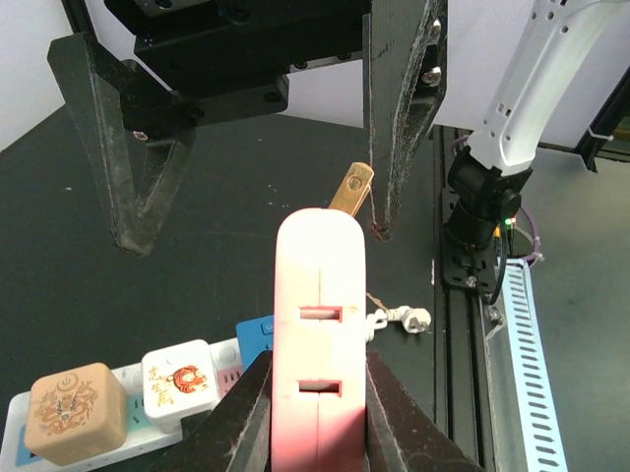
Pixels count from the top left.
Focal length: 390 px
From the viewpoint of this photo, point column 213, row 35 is 14.6 cm away.
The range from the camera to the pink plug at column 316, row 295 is 6.7 cm.
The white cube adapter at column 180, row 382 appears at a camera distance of 31.6 cm.
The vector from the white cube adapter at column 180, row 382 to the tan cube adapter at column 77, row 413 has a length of 7.8 cm.
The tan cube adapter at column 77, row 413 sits 29.4 cm from the camera.
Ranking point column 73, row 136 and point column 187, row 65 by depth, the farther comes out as point column 73, row 136.
